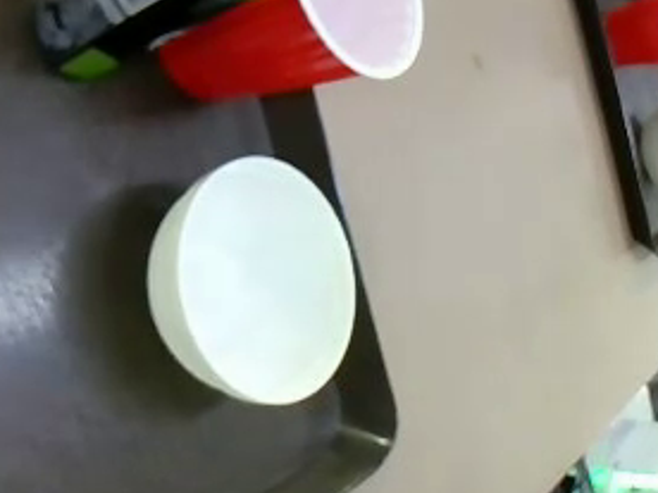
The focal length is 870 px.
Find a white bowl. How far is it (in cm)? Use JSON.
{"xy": [249, 270], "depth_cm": 38.0}
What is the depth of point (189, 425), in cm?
40.2
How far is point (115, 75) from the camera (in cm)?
38.7
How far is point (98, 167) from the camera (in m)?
0.38
